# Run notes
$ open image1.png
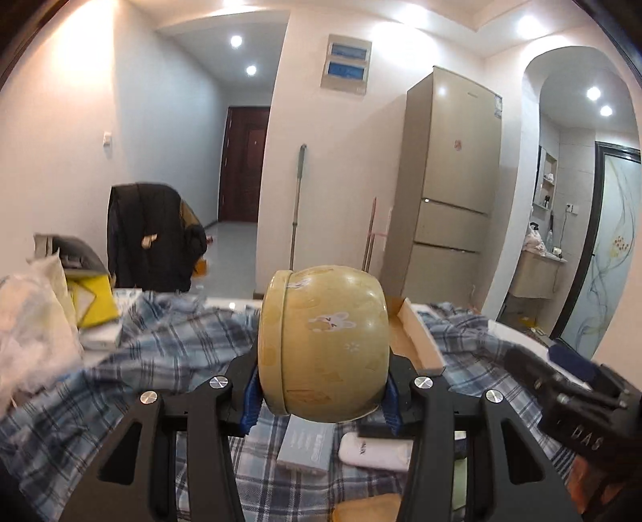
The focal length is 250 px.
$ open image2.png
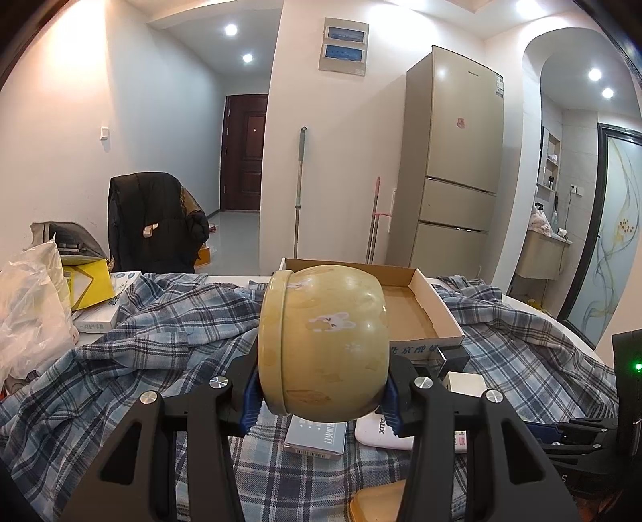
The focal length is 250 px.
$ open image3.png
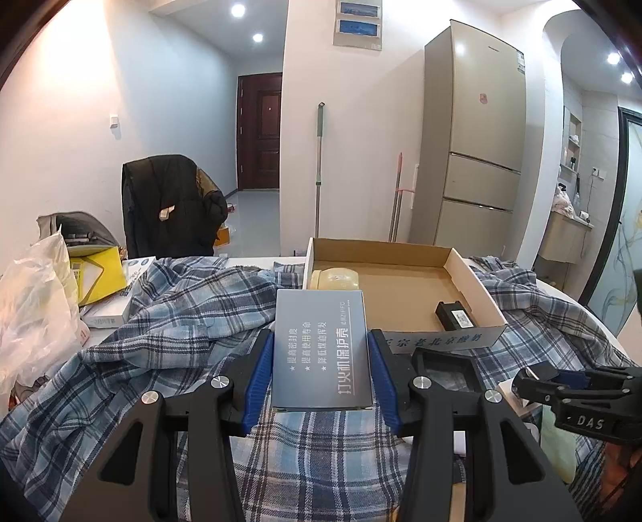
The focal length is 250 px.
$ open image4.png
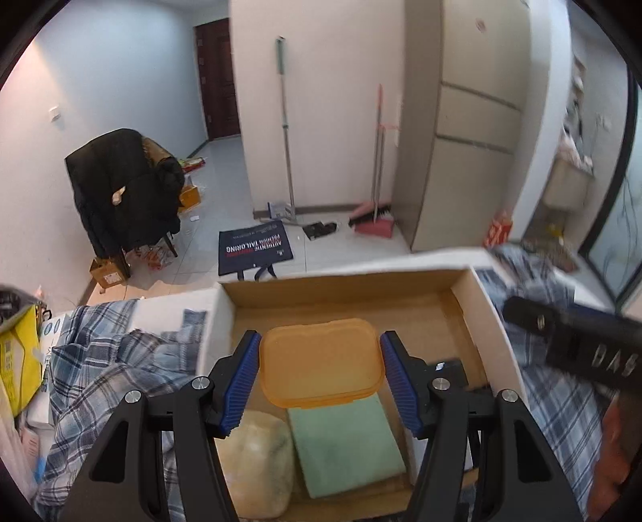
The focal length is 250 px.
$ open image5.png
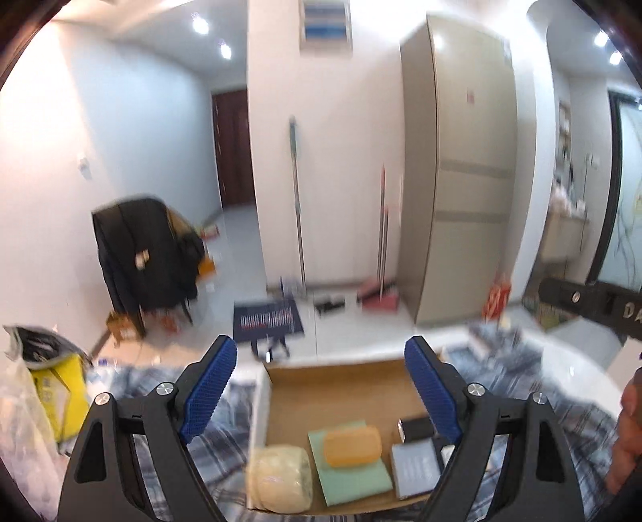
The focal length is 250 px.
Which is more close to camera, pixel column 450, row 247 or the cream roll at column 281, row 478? The cream roll at column 281, row 478
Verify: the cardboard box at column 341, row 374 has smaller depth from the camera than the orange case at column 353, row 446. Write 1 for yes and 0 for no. 0
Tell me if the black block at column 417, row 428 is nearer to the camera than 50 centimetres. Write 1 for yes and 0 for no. 1
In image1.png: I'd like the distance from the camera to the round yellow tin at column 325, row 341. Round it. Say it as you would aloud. Eight centimetres
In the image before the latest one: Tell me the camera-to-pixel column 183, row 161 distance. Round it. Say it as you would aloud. Two hundred fifty-two centimetres
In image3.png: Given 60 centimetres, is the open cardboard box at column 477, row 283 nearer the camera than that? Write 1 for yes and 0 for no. 1
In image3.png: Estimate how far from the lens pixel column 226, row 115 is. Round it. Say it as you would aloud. Three hundred nine centimetres
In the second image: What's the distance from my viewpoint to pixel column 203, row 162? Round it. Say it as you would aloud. Three hundred ten centimetres
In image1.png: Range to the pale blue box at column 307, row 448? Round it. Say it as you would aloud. Nineteen centimetres
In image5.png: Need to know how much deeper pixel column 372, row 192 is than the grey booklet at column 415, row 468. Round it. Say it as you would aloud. One hundred twenty-nine centimetres
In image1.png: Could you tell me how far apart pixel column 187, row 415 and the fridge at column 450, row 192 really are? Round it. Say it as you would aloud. One hundred forty-three centimetres
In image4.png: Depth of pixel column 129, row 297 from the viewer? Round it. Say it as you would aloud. One hundred sixteen centimetres
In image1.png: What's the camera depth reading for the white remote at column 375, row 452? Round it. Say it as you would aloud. Nineteen centimetres
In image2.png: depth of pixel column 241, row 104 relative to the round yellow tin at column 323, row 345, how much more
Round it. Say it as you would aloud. Three hundred twenty-nine centimetres
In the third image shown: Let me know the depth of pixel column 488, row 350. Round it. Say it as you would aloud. Twenty-four centimetres
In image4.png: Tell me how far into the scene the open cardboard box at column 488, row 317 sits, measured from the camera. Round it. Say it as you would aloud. Eighteen centimetres
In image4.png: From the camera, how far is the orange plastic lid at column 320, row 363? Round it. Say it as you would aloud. Ten centimetres
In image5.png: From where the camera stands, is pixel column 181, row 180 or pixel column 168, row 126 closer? Pixel column 168, row 126
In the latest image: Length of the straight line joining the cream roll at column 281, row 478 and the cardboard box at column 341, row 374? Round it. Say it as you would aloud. Seventeen centimetres
